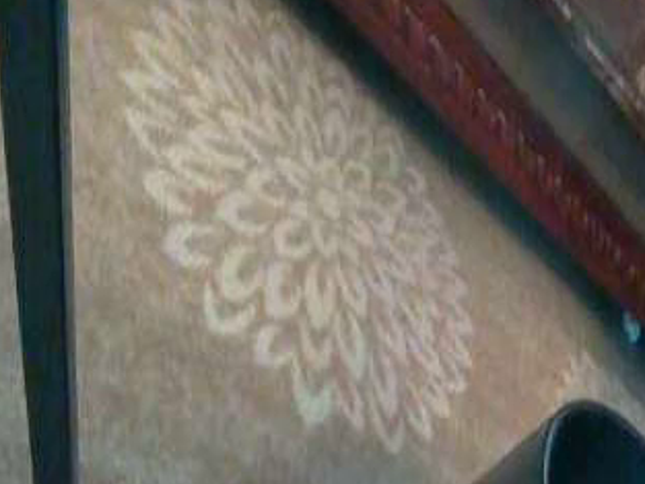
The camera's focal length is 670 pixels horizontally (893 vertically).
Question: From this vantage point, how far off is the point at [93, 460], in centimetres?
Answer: 46.4 centimetres

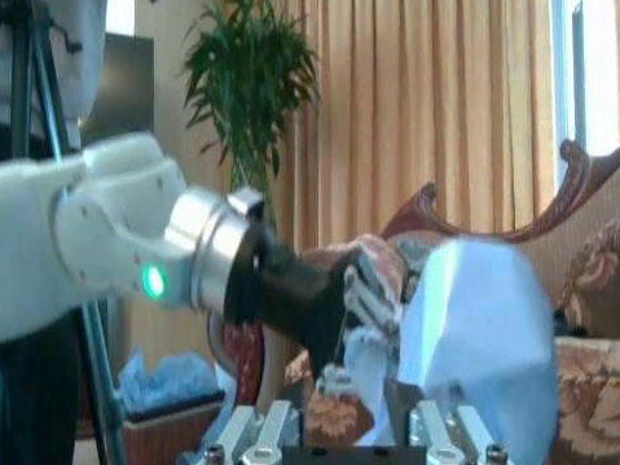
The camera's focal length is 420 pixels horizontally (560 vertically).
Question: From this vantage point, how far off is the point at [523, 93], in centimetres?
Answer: 225.8 centimetres

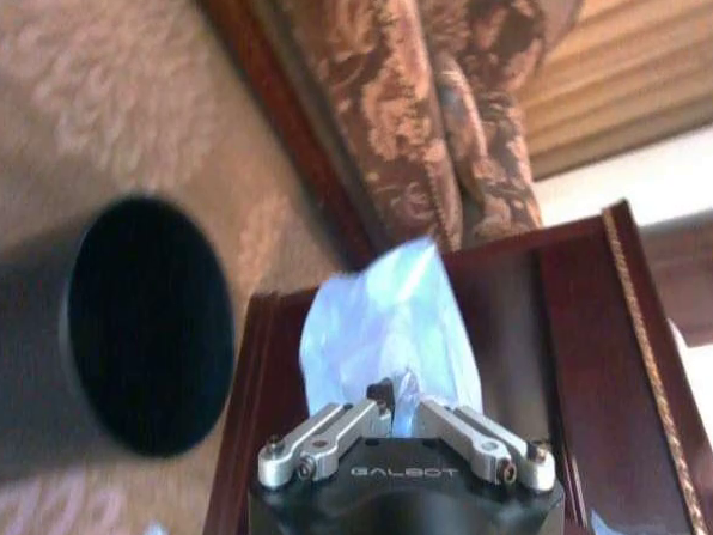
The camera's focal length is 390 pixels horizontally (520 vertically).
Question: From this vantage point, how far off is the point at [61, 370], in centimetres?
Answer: 35.5 centimetres

